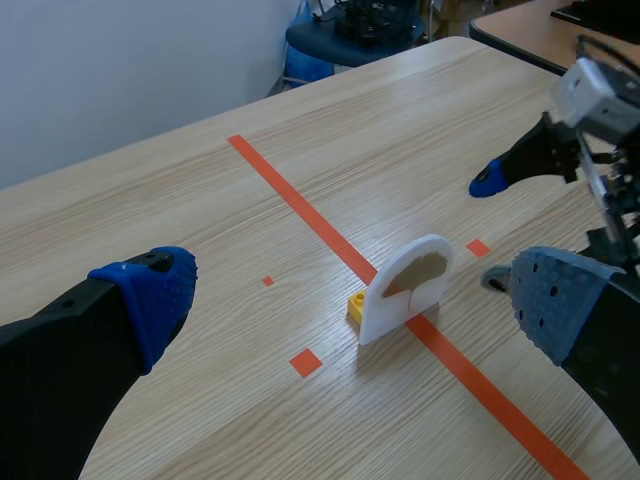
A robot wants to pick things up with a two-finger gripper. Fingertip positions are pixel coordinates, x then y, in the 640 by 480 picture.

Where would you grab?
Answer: [[367, 254], [448, 292]]

